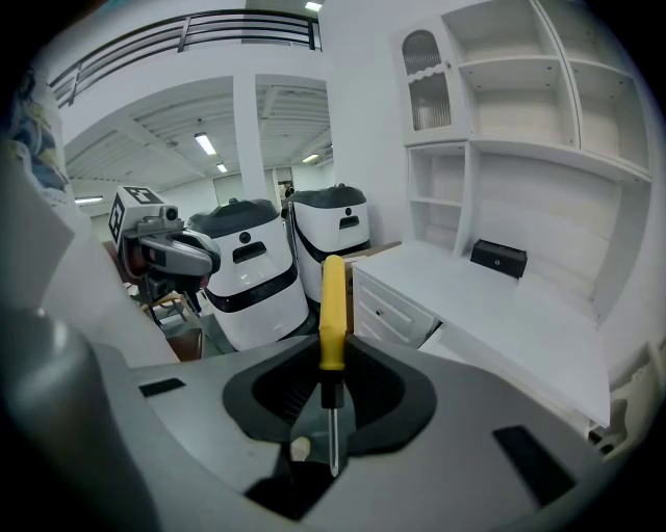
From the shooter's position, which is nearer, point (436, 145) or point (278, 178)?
point (436, 145)

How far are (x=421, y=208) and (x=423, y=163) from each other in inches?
9.33

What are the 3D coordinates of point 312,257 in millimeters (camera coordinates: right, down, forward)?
(-150, -46, 1072)

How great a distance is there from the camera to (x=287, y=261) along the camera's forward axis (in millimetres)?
870

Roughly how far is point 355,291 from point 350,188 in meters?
0.72

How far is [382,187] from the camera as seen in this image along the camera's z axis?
3.664ft

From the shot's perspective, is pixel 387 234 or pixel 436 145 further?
pixel 387 234

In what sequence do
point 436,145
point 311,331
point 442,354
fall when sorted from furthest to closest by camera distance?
point 311,331
point 436,145
point 442,354

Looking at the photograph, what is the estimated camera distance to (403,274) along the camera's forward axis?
556 mm

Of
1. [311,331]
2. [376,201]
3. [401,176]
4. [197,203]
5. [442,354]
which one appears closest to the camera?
[442,354]

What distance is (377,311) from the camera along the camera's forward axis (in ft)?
1.94

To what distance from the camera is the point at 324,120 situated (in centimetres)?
245.4

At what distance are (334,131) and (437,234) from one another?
1.49 metres

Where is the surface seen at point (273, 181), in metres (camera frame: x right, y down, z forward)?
(-1.679, -2.263, 3.856)

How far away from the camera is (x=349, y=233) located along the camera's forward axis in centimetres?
107.6

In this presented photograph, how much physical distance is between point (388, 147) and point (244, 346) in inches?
63.69

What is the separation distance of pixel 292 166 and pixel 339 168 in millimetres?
3112

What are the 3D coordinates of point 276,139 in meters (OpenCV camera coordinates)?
(-1.445, -3.086, 3.173)

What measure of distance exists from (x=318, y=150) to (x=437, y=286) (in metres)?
4.55

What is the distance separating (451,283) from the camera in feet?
1.56

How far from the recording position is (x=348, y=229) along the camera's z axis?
1060 mm

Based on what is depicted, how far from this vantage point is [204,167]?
11.231 feet

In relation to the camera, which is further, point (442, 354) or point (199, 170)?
point (199, 170)
